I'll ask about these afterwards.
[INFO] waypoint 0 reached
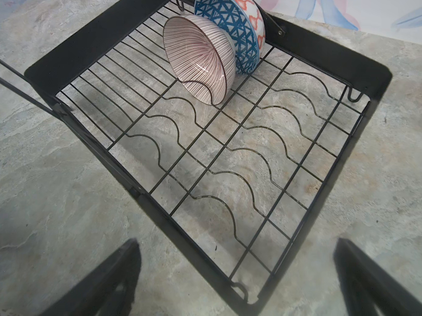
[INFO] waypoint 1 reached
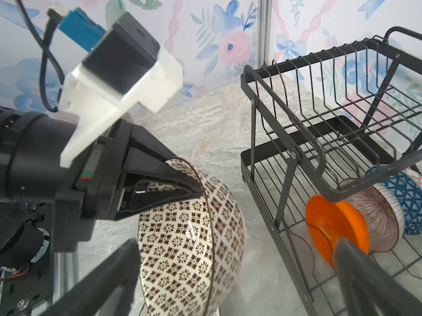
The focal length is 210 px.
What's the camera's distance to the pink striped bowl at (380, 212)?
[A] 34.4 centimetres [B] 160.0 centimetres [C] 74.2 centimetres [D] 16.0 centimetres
[A]
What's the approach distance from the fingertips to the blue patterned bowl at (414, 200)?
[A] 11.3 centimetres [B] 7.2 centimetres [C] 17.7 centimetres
[C]
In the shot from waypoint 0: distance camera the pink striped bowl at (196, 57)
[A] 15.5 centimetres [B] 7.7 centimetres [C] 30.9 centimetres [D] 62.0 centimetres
[C]
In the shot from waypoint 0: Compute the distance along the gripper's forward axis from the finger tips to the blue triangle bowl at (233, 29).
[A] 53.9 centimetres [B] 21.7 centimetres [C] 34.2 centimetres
[B]
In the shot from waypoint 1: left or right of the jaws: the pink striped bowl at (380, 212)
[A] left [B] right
[B]
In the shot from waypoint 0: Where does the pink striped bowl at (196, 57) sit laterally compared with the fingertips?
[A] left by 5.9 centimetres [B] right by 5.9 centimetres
[A]
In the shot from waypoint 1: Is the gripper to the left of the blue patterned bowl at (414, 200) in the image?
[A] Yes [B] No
[A]
